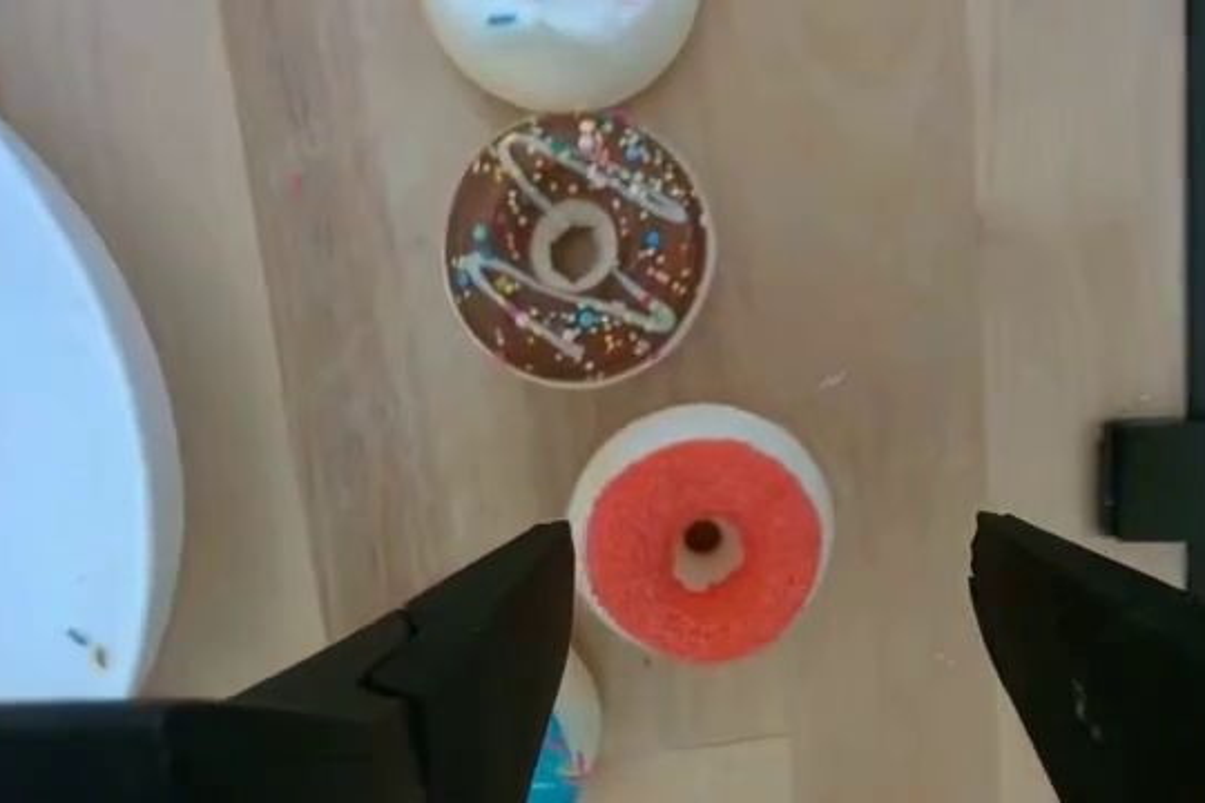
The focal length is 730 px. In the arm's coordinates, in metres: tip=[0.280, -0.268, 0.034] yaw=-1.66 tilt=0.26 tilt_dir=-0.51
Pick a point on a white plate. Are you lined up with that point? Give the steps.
White plate: at (81, 487)
Going straight down, the gripper lands at: (745, 505)
Gap right in the picture ≈ -0.118 m
Gap up in the picture ≈ 0.004 m
Picture right, in the arm's axes = (cos(yaw), sin(yaw)) = (cos(-1.66), sin(-1.66)) = (-0.089, -0.996)
Picture up, in the arm's axes = (-sin(yaw), cos(yaw)) = (0.996, -0.089)
Move = gap right × picture right + gap up × picture up = -0.118 × (-0.089, -0.996) + 0.004 × (0.996, -0.089) = (0.014, 0.117) m
Target = tip + move = (0.280, -0.268) + (0.014, 0.117) = (0.294, -0.151) m
Distance to move = √(0.014² + 0.117²) = 0.118 m
Lined up (within 0.02 m)? 0.118 ≥ 0.02, so no
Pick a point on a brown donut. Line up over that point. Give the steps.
Brown donut: at (572, 170)
Going straight down, the gripper lands at: (745, 505)
Gap right in the picture ≈ -0.029 m
Gap up in the picture ≈ 0.058 m
Picture right, in the arm's axes = (cos(yaw), sin(yaw)) = (cos(-1.66), sin(-1.66)) = (-0.089, -0.996)
Picture up, in the arm's axes = (-sin(yaw), cos(yaw)) = (0.996, -0.089)
Move = gap right × picture right + gap up × picture up = -0.029 × (-0.089, -0.996) + 0.058 × (0.996, -0.089) = (0.060, 0.024) m
Target = tip + move = (0.280, -0.268) + (0.060, 0.024) = (0.340, -0.244) m
Distance to move = √(0.060² + 0.024²) = 0.065 m
Already lined up (within 0.02 m)? 0.065 ≥ 0.02, so no
